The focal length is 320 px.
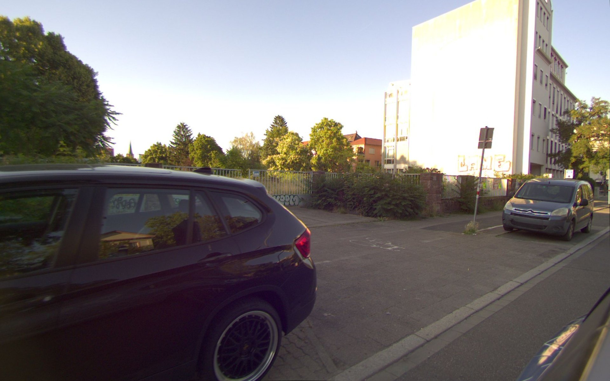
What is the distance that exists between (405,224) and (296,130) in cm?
6494

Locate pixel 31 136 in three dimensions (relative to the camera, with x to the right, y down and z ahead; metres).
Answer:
(-11.83, -2.12, 13.84)

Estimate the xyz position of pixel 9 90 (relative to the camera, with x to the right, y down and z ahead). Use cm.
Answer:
(-1051, -336, 1138)

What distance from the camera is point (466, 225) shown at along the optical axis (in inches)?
406

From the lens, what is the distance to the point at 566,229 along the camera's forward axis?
8.95 m

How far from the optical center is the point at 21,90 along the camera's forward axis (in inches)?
449

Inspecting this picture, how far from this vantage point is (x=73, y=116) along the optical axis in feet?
43.4

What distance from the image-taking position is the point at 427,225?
10.4 m

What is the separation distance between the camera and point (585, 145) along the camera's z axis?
33175mm

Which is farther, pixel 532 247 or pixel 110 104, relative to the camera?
pixel 110 104

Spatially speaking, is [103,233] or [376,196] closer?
[103,233]

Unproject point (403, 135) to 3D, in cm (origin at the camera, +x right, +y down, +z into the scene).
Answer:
(1878, -902, 5770)

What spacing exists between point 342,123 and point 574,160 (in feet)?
117

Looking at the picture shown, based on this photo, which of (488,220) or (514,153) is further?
(514,153)

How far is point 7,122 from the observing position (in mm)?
10948

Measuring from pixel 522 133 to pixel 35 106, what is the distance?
1576 inches

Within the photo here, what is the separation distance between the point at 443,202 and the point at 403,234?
6451mm

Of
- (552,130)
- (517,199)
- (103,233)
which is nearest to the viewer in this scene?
(103,233)

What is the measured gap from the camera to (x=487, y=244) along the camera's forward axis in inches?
304

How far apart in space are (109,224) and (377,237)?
20.8ft

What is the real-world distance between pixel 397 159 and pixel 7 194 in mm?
54827

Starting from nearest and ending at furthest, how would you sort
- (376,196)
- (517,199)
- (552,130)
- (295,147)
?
(517,199), (376,196), (552,130), (295,147)

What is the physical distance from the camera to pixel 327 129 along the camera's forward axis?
60995mm
